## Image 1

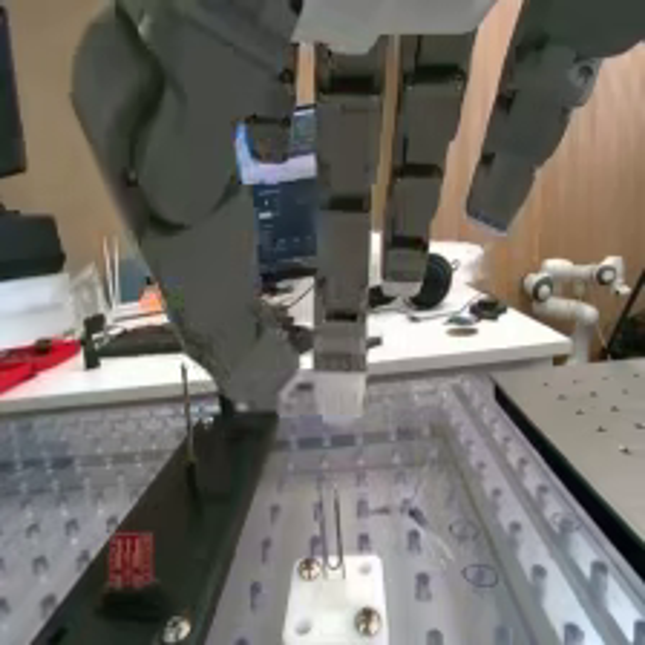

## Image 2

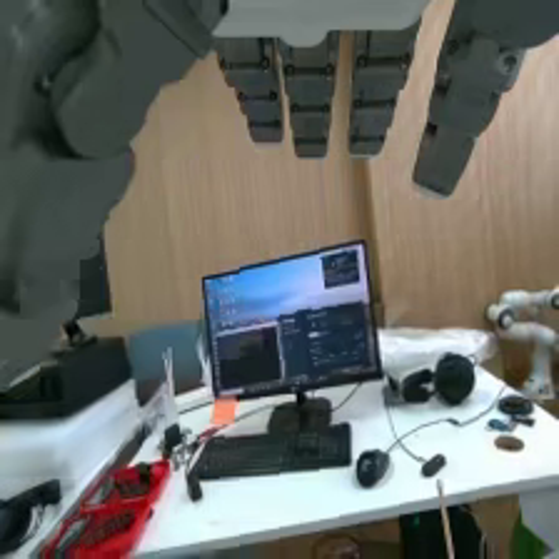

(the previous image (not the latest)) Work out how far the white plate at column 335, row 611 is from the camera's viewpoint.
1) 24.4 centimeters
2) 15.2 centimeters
2)
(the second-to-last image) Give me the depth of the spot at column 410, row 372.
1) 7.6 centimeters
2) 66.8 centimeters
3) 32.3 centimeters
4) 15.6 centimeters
2)
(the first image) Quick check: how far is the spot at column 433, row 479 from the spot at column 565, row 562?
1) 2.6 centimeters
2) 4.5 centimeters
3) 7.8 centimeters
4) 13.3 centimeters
3)
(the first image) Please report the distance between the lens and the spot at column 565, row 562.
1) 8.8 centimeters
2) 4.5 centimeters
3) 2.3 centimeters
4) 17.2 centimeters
4)
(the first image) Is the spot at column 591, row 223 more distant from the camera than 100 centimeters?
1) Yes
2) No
1)
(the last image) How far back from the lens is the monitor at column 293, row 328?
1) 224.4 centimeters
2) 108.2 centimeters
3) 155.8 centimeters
2)
